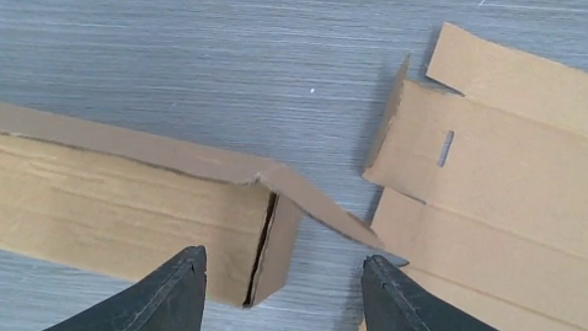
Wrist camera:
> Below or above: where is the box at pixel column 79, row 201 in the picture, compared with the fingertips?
above
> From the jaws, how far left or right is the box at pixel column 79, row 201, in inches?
left 3.4 inches
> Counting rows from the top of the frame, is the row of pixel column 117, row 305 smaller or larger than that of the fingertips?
larger
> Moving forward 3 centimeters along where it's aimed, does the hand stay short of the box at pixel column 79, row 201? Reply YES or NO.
YES
